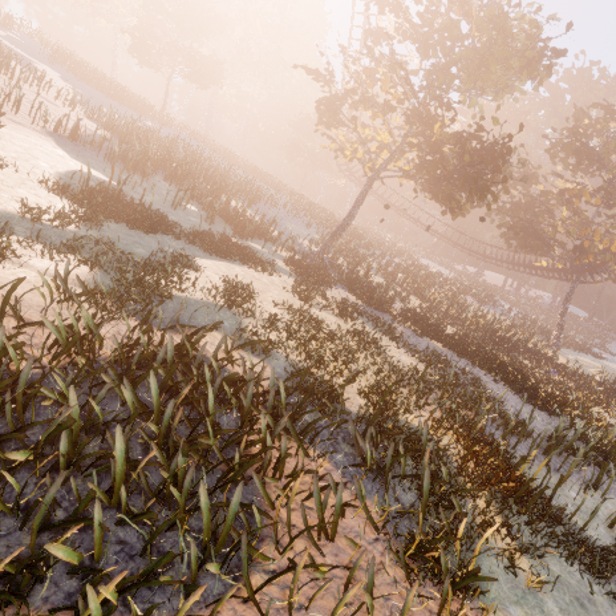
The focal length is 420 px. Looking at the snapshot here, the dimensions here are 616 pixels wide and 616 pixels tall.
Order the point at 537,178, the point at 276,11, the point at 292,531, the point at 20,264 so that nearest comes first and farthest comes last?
the point at 292,531
the point at 20,264
the point at 537,178
the point at 276,11

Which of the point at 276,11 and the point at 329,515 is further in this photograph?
the point at 276,11

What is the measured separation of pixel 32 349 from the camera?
6257 millimetres

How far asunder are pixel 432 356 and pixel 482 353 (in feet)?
14.7

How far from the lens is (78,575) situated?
11.8ft

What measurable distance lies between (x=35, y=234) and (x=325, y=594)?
9.84 m

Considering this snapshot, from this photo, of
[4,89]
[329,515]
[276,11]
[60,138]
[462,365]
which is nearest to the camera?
[329,515]

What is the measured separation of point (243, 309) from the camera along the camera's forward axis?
1173 cm

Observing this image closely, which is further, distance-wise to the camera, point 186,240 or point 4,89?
point 4,89

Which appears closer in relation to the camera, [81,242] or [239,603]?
[239,603]

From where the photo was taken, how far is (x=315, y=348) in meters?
10.9

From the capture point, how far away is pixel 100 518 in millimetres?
3624

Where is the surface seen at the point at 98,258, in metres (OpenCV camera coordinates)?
(-4.90, -1.13, 10.72)

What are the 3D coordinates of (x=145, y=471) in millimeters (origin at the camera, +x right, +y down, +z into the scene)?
(-1715, 1769, 4643)

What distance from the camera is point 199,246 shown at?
606 inches

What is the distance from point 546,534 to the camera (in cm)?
682

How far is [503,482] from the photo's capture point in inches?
315

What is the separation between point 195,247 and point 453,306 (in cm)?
2015

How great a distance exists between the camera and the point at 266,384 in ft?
27.4

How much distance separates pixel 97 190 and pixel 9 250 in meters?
7.57

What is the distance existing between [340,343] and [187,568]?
881cm

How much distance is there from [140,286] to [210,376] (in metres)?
3.73

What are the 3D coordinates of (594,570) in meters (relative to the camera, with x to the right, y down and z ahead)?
(4.93, 4.53, 6.63)
